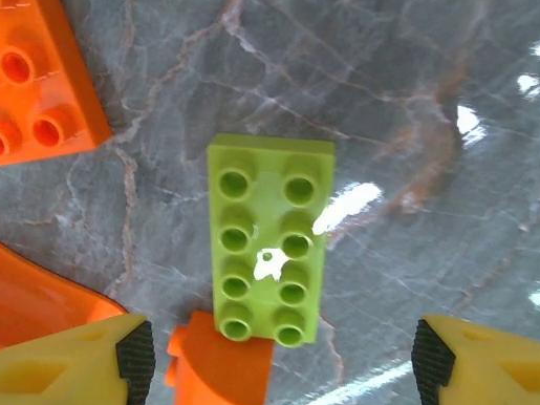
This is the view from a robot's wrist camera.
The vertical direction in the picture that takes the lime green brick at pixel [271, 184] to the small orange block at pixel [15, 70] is up.
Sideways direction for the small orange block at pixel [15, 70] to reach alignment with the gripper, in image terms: right.
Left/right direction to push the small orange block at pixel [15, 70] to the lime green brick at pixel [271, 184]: right.
